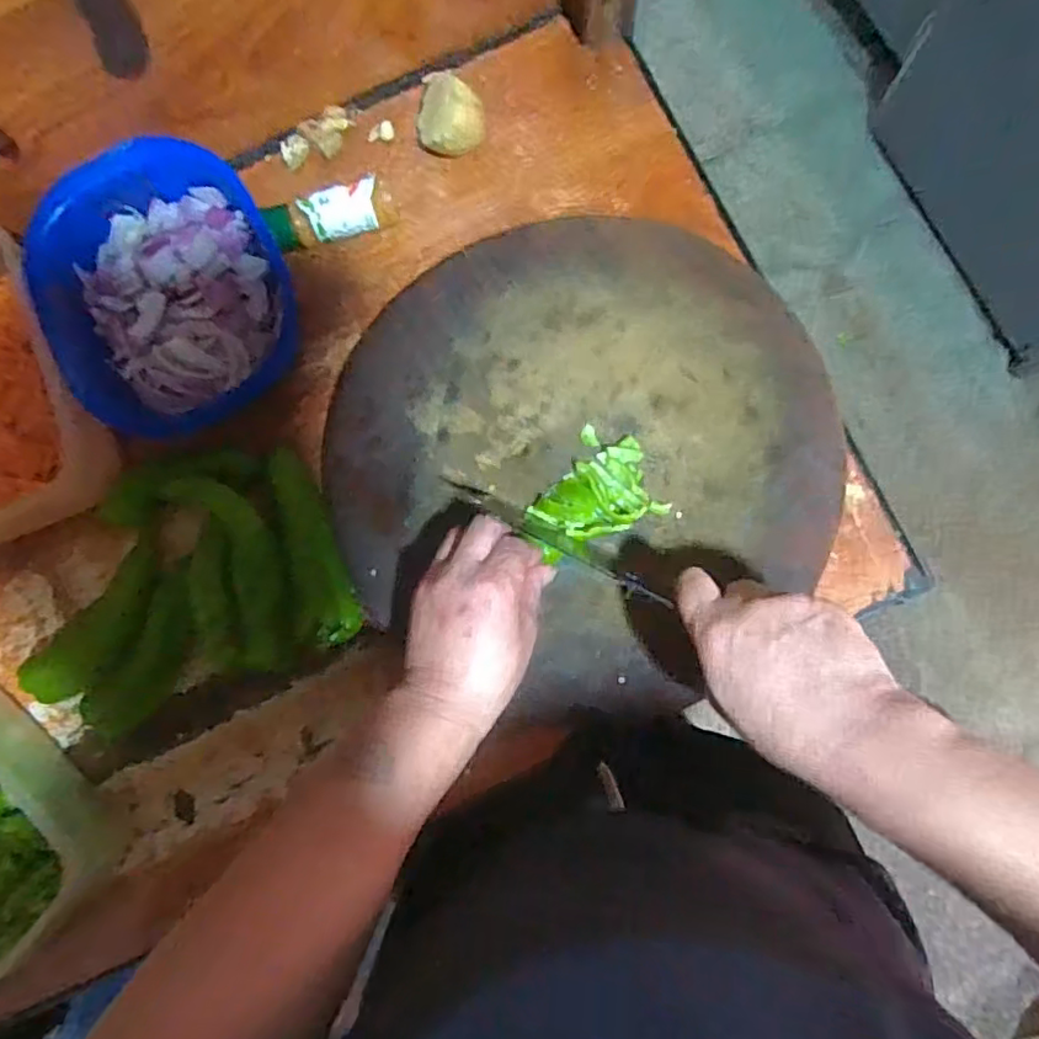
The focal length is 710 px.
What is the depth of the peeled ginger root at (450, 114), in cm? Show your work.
Edge pixels: (449, 70), (449, 157)
Real size ≈ 6.8 cm
Apparent size = 157 - 70 = 87 px
Distance from the camera = focal length * real size / apparent size = 710 * 6.8 / 87 = 55.5 cm
